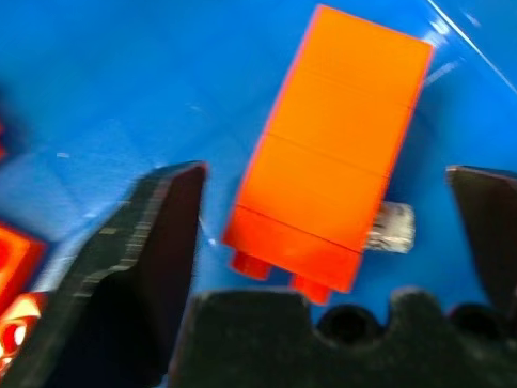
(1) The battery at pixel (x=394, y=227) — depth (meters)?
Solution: 0.113
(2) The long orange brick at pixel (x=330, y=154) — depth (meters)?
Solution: 0.101
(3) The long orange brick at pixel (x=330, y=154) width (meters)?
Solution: 0.032
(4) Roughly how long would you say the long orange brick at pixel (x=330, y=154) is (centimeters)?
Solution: 6.6
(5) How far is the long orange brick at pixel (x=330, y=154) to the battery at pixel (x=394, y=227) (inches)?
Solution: 1.1
